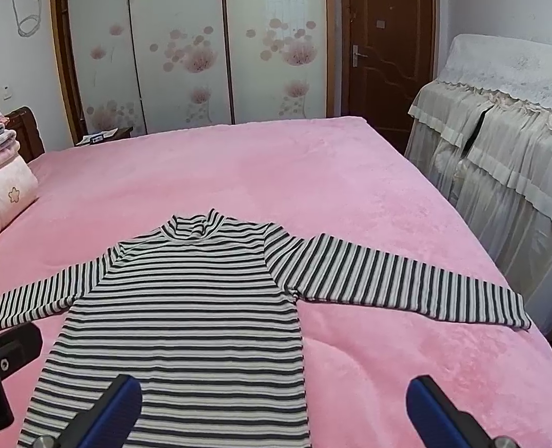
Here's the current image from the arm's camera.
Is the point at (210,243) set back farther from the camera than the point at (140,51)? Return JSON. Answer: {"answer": false}
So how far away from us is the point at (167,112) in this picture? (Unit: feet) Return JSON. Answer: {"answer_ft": 7.4}
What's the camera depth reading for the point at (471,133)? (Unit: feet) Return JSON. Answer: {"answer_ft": 4.2}
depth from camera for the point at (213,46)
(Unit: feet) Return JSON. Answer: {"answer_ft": 6.6}
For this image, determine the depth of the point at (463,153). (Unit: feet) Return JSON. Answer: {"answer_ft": 4.4}
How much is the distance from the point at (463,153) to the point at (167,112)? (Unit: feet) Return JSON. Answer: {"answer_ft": 6.7}
